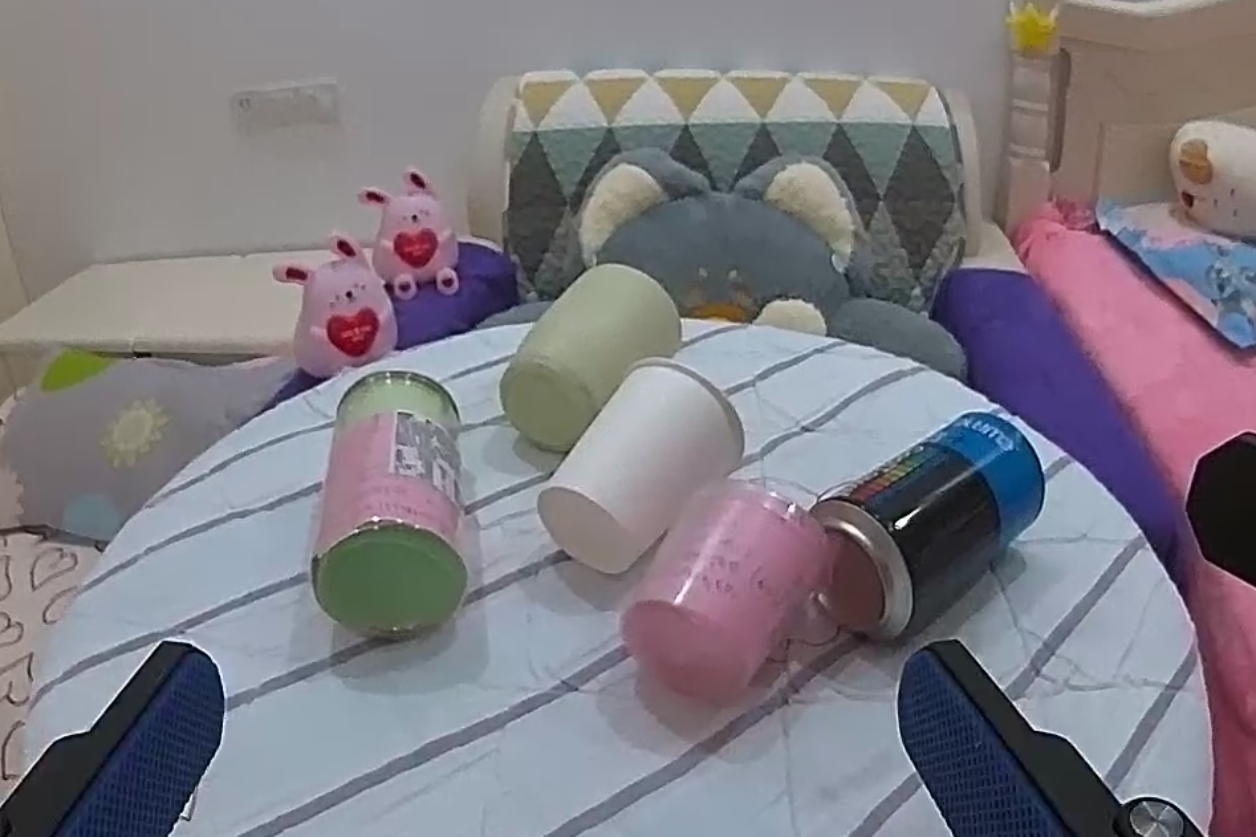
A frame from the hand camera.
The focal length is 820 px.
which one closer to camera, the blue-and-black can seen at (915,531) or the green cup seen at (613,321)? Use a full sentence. Looking at the blue-and-black can seen at (915,531) and the green cup seen at (613,321), the camera sits closer to the blue-and-black can.
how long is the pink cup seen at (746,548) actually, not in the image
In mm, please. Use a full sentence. Measured along its longest side, the pink cup seen at (746,548) is about 90mm.
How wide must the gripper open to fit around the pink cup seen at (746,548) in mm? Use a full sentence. To fit around the pink cup seen at (746,548), the fingers should spread 58mm.
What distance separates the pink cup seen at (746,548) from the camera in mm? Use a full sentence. The camera is separated from the pink cup seen at (746,548) by 296mm.
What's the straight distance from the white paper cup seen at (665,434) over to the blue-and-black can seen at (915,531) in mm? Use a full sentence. The blue-and-black can seen at (915,531) lies at a distance from the white paper cup seen at (665,434) of about 122mm.
